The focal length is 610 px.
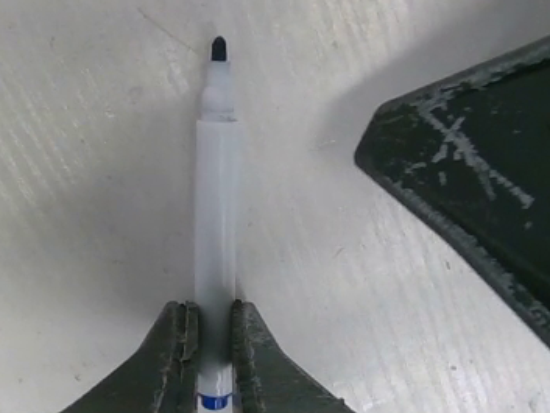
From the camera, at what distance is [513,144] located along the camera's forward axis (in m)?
0.094

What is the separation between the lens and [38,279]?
146 mm

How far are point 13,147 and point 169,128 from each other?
0.036m

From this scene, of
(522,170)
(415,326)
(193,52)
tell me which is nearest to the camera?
(522,170)

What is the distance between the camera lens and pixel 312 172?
0.142m

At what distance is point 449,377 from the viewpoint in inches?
6.25

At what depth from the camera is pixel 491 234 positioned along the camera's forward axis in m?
0.094

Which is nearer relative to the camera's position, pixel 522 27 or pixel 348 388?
pixel 522 27

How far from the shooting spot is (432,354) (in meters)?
0.157

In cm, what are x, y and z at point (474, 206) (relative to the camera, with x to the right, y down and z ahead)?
(3.0, 0.0, 9.7)

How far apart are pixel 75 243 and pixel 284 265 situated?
0.051 meters

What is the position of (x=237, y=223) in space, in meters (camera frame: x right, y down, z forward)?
(-0.009, 0.004, 0.144)

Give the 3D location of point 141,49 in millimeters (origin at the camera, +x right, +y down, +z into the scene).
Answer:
(-29, -34, 133)

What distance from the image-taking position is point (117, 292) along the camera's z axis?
148 millimetres

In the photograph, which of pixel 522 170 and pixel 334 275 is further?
pixel 334 275

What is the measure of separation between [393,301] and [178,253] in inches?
2.12

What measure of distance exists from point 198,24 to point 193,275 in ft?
0.189

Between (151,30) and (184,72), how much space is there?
1.1 centimetres

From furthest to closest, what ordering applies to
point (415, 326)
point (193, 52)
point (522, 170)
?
1. point (415, 326)
2. point (193, 52)
3. point (522, 170)

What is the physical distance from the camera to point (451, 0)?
5.27 inches

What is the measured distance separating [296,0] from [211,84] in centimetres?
2.5

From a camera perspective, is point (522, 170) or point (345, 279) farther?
point (345, 279)

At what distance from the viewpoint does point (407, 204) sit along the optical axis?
0.348 feet
